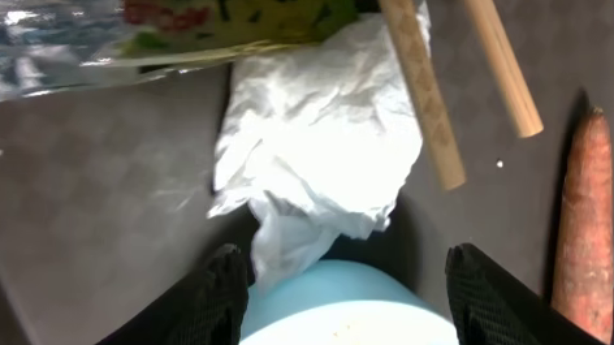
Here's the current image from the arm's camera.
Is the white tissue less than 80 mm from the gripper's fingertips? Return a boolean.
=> True
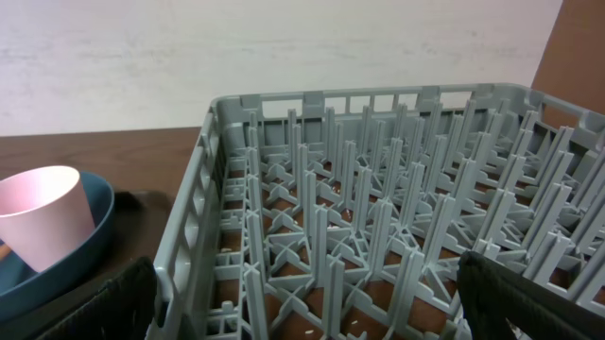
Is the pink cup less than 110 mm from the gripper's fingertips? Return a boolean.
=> False
